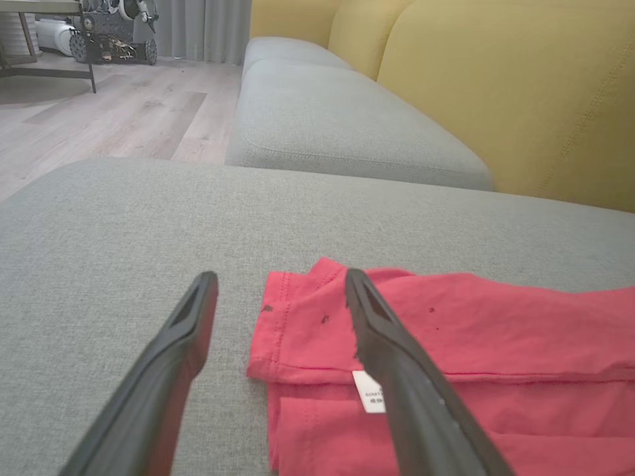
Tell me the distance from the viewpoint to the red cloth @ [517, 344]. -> 214 millimeters
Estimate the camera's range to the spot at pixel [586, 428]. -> 191 millimeters
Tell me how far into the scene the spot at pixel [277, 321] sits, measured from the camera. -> 191 millimeters
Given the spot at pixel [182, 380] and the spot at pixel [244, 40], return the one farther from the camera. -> The spot at pixel [244, 40]
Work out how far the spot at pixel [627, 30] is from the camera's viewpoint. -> 570 millimeters
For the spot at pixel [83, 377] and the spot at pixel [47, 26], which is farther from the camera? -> The spot at pixel [47, 26]
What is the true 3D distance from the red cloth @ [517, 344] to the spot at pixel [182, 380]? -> 217 millimeters
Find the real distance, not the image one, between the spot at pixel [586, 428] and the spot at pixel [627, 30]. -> 692 millimeters
